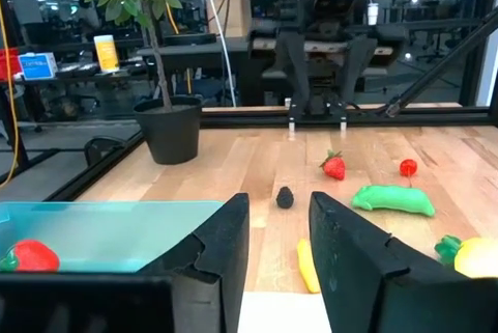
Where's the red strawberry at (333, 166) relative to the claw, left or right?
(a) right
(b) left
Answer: (a)
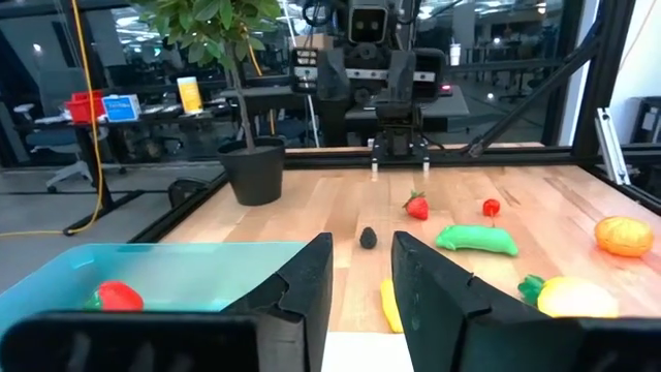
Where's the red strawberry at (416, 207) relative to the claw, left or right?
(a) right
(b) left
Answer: (a)
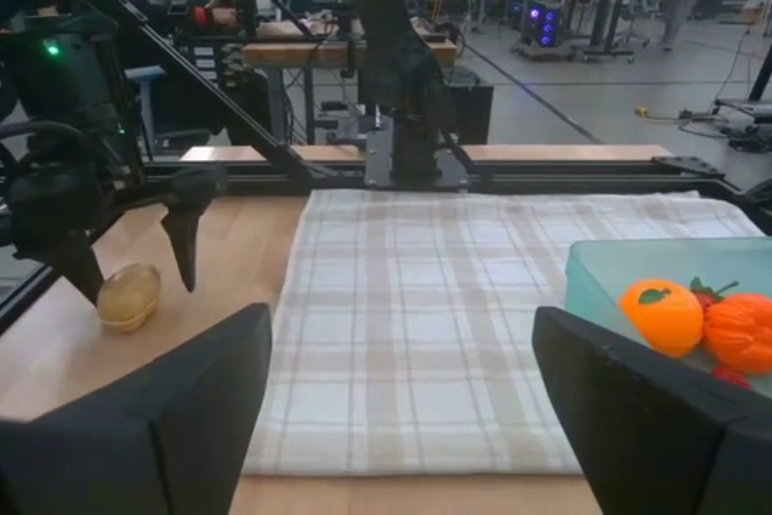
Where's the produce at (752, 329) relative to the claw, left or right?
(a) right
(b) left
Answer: (a)
